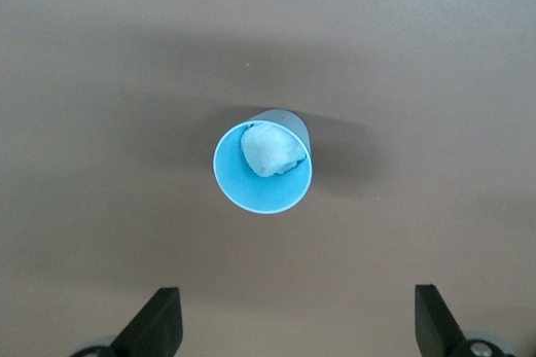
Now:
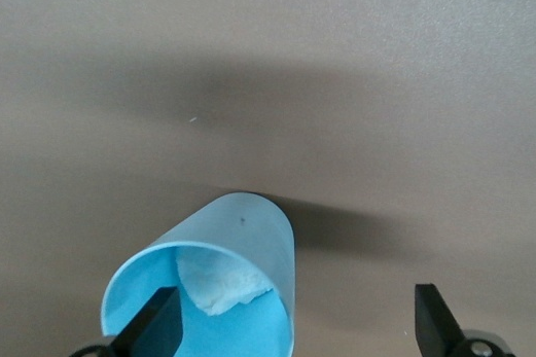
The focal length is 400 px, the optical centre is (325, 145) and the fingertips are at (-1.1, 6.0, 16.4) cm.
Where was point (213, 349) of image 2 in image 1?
[267, 189]
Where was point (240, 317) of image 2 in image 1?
[279, 177]
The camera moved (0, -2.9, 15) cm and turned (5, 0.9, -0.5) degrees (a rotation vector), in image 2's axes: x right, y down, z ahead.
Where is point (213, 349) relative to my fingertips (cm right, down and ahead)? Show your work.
Match in image 1: (267, 189)
Lens distortion: small
With the camera's turn undone = (267, 189) rotated by (-5, -0.9, 0.5) degrees = (259, 224)
Parallax in y = 224 - 349 = -125 px
Pixels from centre = 224 - 145 = 79 px
Depth = (focal length * move down - pixels from centre * move ahead) / parallax = (400 * (-2.9) - 79 * 15) / (-125) = (-1160 - 1185) / (-125) = -2345 / (-125) = 18.8 cm
Right of the camera = (x - centre x) * depth / focal length = (213 - 325) * 18.8 / 400 = -5.3 cm
Down from the camera = (y - centre y) * depth / focal length = (349 - 145) * 18.8 / 400 = 9.6 cm
From the fingertips = (right, down, depth) - fingertips = (-5.3, 9.6, 18.8) - (-1.1, 6.0, 16.4) = (-4.2, 3.6, 2.4) cm
Would the fingertips close on that exact spot? no
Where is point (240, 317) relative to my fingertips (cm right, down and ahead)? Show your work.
Match in image 1: (279, 177)
Lens distortion: small
With the camera's turn undone = (279, 177) rotated by (-5, -0.9, 0.5) degrees = (272, 212)
Parallax in y = 212 - 317 = -105 px
Pixels from centre = 212 - 145 = 67 px
Depth = (focal length * move down - pixels from centre * move ahead) / parallax = (400 * (-2.9) - 67 * 15) / (-105) = (-1160 - 1005) / (-105) = -2165 / (-105) = 20.6 cm
Right of the camera = (x - centre x) * depth / focal length = (240 - 325) * 20.6 / 400 = -4.4 cm
Down from the camera = (y - centre y) * depth / focal length = (317 - 145) * 20.6 / 400 = 8.9 cm
From the fingertips = (right, down, depth) - fingertips = (-4.4, 8.9, 20.6) - (-1.1, 6.0, 16.4) = (-3.3, 2.9, 4.2) cm
Would the fingertips close on that exact spot? no
